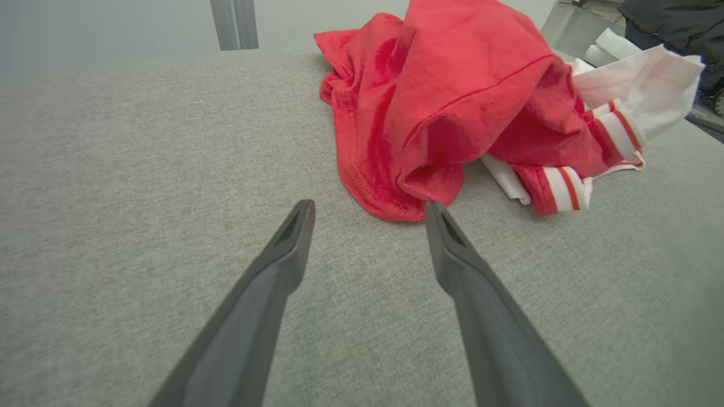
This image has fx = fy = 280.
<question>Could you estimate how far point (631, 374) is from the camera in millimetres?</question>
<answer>~134 millimetres.</answer>
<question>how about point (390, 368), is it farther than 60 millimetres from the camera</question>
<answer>Yep.</answer>
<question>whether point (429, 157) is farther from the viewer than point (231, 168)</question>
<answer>Nope.</answer>
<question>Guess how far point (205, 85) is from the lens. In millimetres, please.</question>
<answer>~235 millimetres.</answer>
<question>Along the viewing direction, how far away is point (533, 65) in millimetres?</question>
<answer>~120 millimetres.</answer>
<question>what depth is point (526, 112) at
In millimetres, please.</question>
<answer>~143 millimetres.</answer>
